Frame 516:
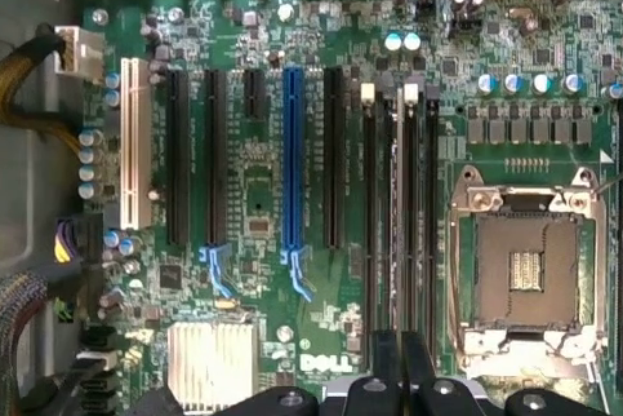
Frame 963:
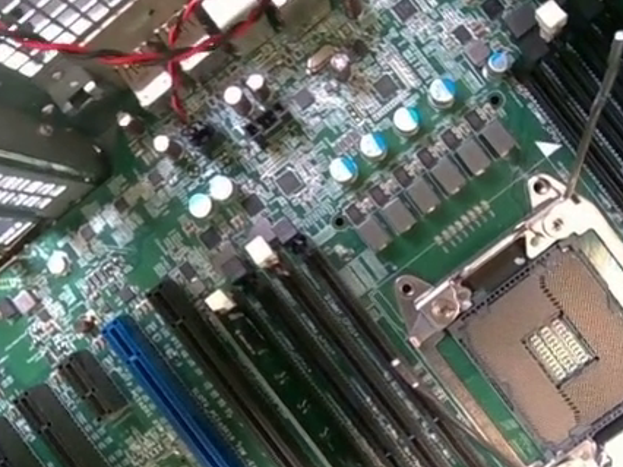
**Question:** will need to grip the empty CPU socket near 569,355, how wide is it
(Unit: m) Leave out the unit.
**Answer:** 0.048

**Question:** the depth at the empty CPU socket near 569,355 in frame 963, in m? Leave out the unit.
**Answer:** 0.196

